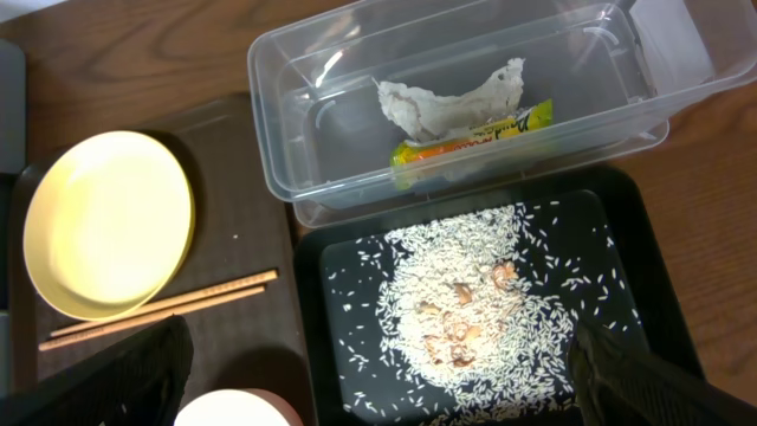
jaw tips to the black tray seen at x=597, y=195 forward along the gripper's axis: 9 in
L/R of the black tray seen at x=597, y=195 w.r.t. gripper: right
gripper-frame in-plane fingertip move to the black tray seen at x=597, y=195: right 7 in and down 2 in
